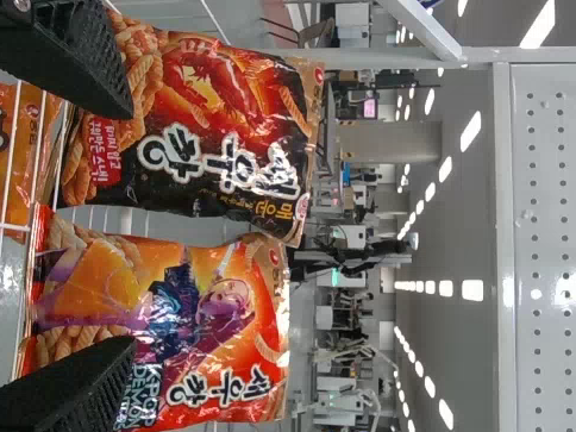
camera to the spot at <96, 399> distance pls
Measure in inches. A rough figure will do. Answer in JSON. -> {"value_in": 5}
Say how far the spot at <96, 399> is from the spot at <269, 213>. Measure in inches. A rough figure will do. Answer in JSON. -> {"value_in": 11}
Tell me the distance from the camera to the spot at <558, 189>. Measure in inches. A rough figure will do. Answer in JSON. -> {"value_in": 15}
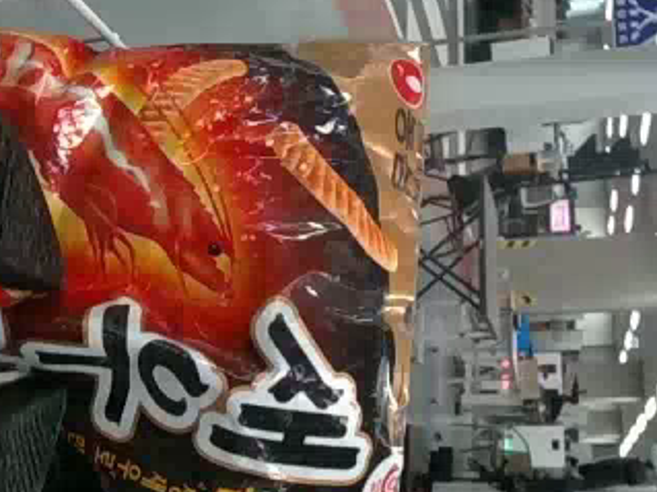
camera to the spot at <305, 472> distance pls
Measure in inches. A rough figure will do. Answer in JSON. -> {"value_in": 5}
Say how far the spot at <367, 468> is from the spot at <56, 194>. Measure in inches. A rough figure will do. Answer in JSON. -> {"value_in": 3}
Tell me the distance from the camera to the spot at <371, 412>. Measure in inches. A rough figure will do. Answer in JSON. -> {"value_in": 5}
